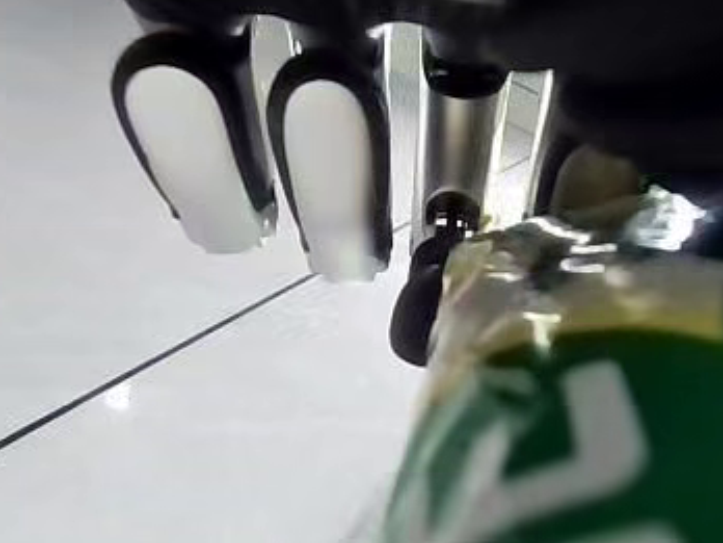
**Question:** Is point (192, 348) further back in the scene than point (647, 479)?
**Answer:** Yes.

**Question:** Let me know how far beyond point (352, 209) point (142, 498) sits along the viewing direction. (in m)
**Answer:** About 0.312m.

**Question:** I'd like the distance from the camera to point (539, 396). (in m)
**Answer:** About 0.070m.

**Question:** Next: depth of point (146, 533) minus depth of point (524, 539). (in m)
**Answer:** About 0.341m.

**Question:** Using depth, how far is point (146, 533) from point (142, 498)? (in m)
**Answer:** About 0.026m.

